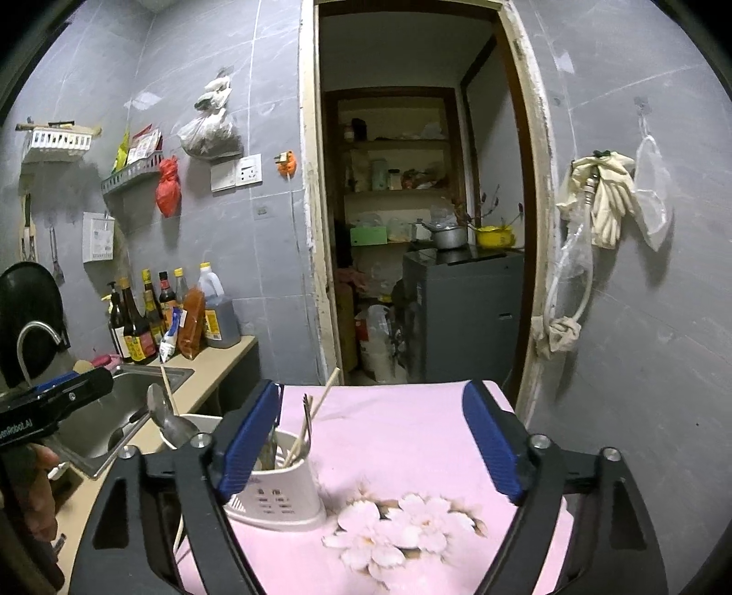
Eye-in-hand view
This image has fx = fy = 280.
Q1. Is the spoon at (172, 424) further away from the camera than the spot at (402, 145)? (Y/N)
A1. N.

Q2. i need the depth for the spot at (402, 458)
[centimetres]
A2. 36.7 cm.

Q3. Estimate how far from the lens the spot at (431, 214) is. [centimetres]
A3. 200.0 cm.

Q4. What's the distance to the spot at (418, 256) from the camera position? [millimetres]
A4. 1422 mm.

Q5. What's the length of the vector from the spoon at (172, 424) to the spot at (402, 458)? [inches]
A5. 12.2 in.

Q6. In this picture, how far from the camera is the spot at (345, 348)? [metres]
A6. 1.740 m.

